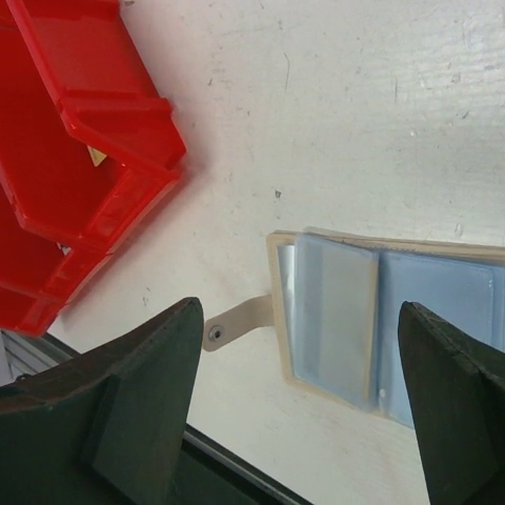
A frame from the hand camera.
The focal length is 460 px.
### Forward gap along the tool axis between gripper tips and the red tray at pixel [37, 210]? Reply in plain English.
The forward distance from the fingertips along the approach axis to the red tray is 15.7 cm.

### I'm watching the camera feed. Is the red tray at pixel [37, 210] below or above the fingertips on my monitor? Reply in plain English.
In the frame, the red tray at pixel [37, 210] is above the fingertips.

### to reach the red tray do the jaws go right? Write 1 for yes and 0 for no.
0

